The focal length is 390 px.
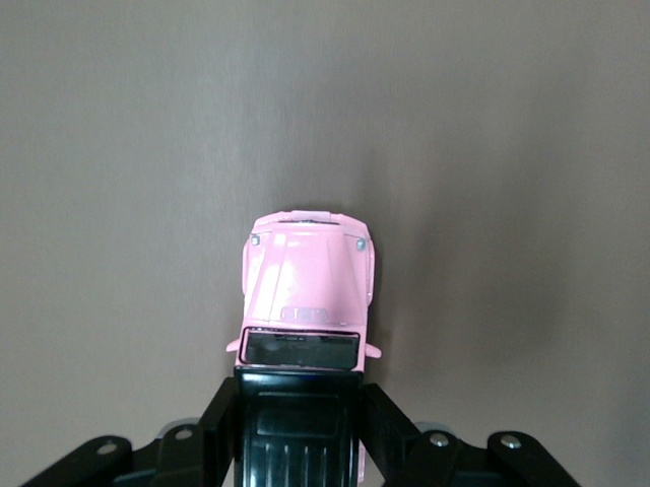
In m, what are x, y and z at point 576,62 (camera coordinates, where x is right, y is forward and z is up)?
(0.104, 0.163, 0.078)

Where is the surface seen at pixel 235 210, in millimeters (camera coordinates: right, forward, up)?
(-40, 171, 16)

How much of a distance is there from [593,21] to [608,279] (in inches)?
4.29

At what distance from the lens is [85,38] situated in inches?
6.40

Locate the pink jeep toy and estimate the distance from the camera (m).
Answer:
(308, 295), 0.136 m

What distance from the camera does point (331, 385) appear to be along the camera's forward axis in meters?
0.127

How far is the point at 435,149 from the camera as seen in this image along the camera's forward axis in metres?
0.167

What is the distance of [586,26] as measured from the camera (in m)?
0.161

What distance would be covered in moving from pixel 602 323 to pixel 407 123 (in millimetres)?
125

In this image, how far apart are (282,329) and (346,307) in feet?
0.076

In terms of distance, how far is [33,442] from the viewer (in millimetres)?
183

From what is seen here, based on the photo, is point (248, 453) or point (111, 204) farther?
point (111, 204)

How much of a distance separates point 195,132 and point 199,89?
18mm

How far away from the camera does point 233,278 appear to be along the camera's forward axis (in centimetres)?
17.4

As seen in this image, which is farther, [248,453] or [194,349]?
[194,349]

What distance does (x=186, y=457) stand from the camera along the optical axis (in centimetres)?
9.9

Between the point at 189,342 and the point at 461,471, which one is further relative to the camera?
the point at 189,342

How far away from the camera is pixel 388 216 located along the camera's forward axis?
0.170m
